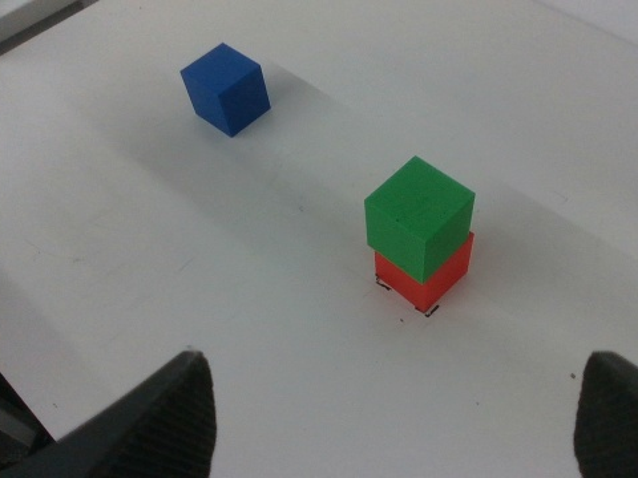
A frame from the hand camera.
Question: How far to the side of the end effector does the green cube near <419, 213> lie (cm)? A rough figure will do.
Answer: right by 3 cm

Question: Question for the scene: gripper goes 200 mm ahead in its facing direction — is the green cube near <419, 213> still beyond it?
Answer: yes

